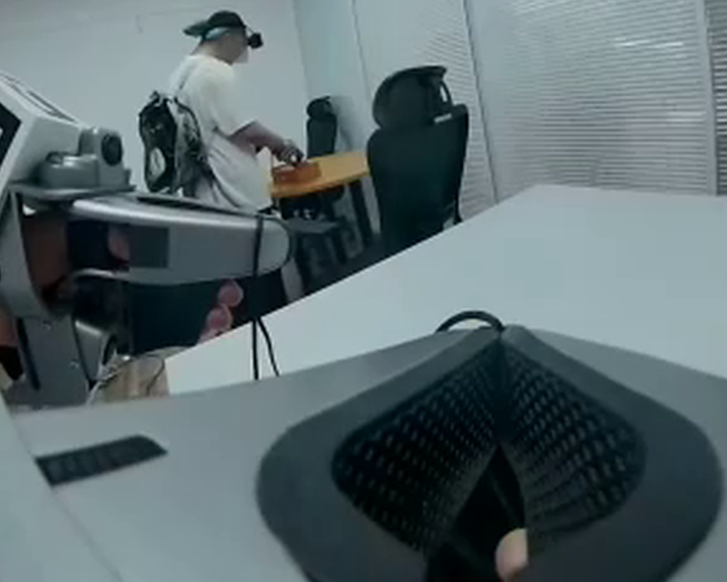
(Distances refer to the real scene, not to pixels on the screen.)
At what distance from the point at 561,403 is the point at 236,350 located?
642 millimetres

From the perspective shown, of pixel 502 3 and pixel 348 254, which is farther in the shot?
pixel 348 254

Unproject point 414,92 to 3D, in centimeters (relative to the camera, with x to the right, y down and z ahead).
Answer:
(12.0, -56.0, 100.4)

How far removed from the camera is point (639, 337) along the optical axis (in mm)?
400

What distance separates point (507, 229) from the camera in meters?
0.796

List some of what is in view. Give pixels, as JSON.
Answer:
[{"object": "person", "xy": [224, 115]}]

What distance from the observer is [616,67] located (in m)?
0.977

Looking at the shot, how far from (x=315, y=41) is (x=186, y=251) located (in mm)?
3333

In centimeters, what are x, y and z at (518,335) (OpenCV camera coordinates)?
(4.1, 1.4, 10.5)

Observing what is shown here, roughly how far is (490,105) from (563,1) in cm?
63.0

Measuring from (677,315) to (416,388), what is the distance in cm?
48.7

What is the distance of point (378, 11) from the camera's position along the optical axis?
197.5 centimetres

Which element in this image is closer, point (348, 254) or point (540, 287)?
point (540, 287)

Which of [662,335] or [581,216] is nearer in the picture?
[662,335]

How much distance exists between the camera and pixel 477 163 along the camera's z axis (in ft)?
6.077

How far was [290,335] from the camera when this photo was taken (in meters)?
0.677

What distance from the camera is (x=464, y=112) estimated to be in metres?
1.173

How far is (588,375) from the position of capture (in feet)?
0.265
